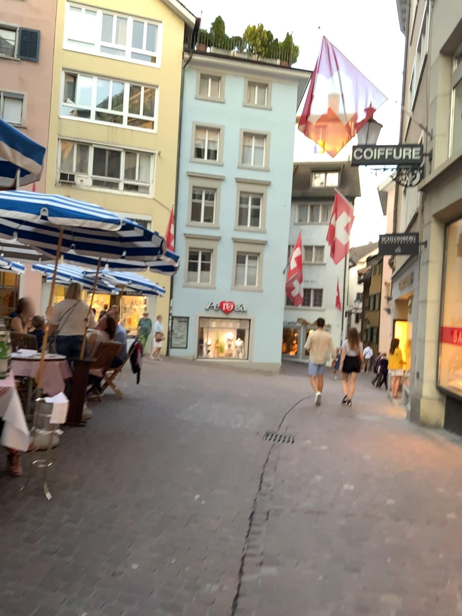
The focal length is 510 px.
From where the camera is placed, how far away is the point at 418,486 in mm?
4516

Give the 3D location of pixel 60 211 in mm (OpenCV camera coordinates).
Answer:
(-1375, -724, 4164)

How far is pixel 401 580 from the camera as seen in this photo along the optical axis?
112 inches

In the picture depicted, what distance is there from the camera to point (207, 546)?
10.2 feet

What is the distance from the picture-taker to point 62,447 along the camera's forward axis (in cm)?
487

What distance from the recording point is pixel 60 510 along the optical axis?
11.1 ft

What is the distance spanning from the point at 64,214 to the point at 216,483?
8.43 feet

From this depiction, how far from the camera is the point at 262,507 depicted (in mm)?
3877

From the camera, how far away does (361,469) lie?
16.3 feet

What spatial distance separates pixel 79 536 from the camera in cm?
305

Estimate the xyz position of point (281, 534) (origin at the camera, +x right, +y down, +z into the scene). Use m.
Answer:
(0.34, 1.54, 3.41)

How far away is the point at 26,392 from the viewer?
3.50 metres

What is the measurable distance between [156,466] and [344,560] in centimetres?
204

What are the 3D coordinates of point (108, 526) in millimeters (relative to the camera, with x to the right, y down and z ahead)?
(-763, 1414, 3225)
